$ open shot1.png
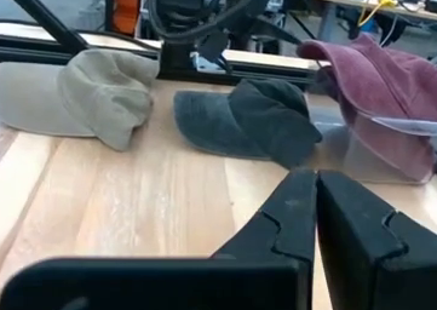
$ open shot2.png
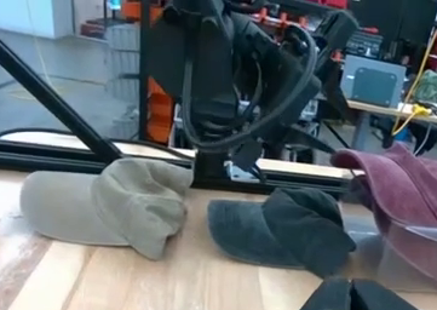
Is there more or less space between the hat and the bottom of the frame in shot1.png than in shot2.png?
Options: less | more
more
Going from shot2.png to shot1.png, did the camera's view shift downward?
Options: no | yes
yes
